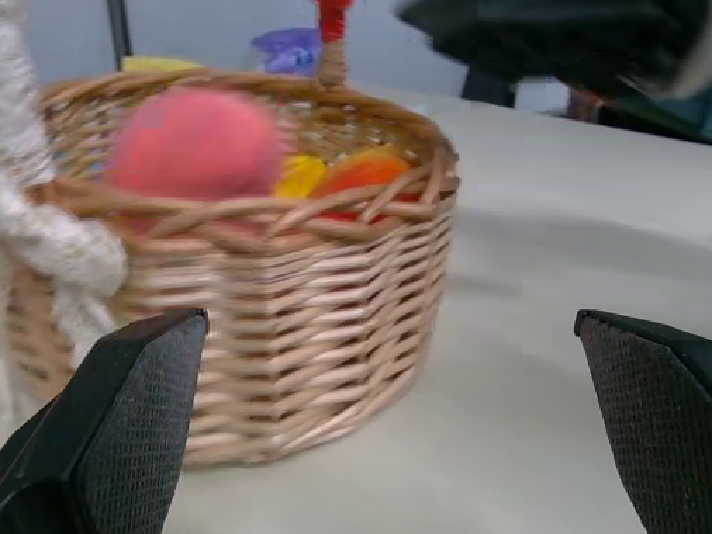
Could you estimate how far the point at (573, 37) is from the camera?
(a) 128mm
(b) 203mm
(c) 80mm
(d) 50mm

b

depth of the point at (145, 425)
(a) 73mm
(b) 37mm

a

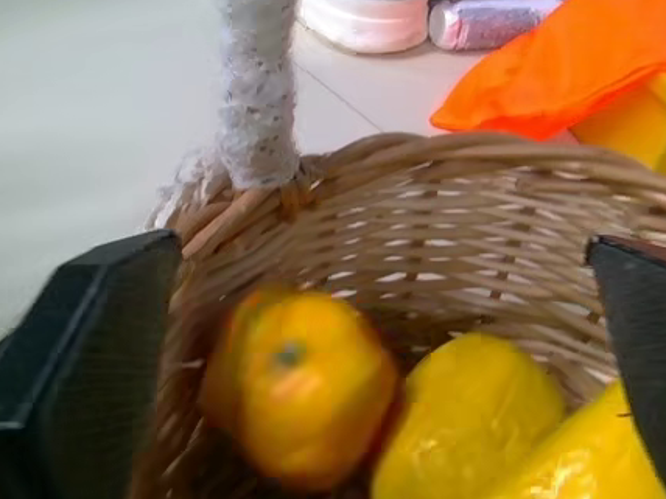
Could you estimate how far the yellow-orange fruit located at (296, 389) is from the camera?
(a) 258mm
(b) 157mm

b

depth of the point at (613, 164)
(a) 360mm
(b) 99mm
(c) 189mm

c

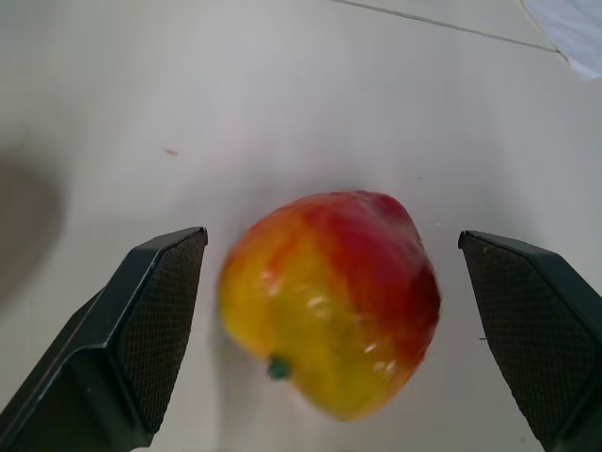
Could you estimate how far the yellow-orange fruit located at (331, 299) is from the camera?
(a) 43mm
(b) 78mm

b

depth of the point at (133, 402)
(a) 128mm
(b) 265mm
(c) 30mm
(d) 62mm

d

